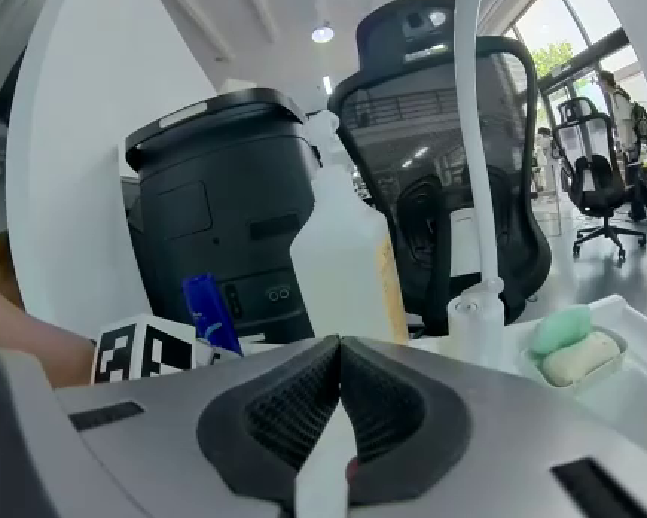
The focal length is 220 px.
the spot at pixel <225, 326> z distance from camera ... 33.1 cm
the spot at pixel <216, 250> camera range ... 52.8 cm
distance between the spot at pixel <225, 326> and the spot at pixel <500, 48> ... 76.6 cm
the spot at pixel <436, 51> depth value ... 31.2 cm
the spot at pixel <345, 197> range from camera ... 17.1 cm
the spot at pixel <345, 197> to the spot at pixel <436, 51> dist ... 45.2 cm
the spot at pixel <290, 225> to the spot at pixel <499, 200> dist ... 54.5 cm
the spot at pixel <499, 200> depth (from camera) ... 48.0 cm
